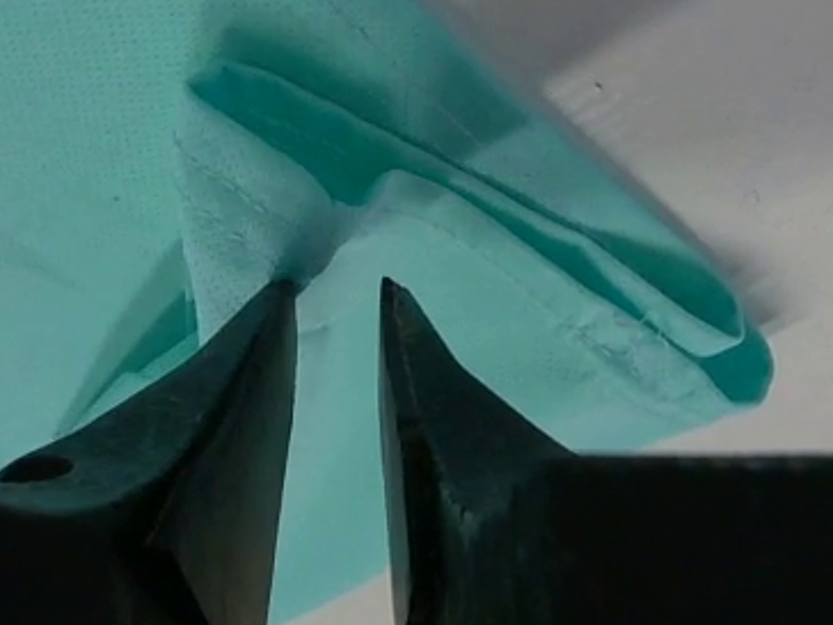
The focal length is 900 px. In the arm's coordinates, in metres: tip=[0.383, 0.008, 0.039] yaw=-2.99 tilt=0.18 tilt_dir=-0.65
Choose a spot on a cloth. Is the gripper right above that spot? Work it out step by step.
Cloth: at (5, 69)
Where the gripper would land: (343, 262)
Error right in the picture ≈ -0.061 m
Error up in the picture ≈ 0.025 m
Picture right, in the arm's axes = (cos(yaw), sin(yaw)) = (cos(-2.99), sin(-2.99)) = (-0.989, -0.151)
Picture up, in the arm's axes = (-sin(yaw), cos(yaw)) = (0.151, -0.989)
Move = error right · picture right + error up · picture up = -0.061 · (-0.989, -0.151) + 0.025 · (0.151, -0.989) = (0.064, -0.016) m
New position = tip + move = (0.383, 0.008) + (0.064, -0.016) = (0.447, -0.008) m
Distance to move = √(0.064² + (-0.016)²) = 0.066 m
Lined up (within 0.02 m)? 0.066 ≥ 0.02, so no
